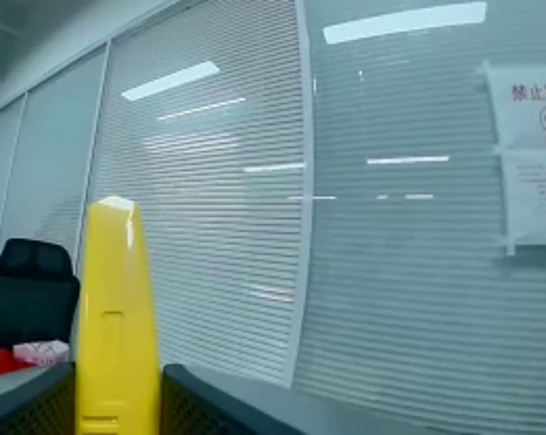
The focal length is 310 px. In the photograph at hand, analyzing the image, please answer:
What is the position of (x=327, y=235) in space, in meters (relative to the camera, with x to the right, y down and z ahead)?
(0.153, 0.049, 0.954)

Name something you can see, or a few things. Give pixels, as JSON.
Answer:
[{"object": "utility knife", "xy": [124, 410]}]

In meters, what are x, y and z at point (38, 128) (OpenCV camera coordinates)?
(-1.510, -0.632, 1.672)

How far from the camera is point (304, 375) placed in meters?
0.902

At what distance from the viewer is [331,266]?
93.6 cm

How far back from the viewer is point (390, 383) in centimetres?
83.1

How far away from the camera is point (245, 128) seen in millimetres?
1092

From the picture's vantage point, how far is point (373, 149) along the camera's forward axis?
94.5cm

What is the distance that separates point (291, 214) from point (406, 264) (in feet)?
1.117

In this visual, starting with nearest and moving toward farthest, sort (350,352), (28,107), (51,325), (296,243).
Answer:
1. (350,352)
2. (296,243)
3. (51,325)
4. (28,107)

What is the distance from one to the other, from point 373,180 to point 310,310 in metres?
0.393

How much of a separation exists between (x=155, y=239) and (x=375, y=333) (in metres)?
0.796

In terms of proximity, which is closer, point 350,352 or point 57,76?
point 350,352

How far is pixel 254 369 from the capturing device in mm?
940

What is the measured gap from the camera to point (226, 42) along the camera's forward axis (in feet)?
3.877

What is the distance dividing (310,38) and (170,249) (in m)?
0.888

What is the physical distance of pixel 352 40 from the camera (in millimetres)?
1005

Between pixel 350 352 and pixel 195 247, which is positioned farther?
pixel 195 247
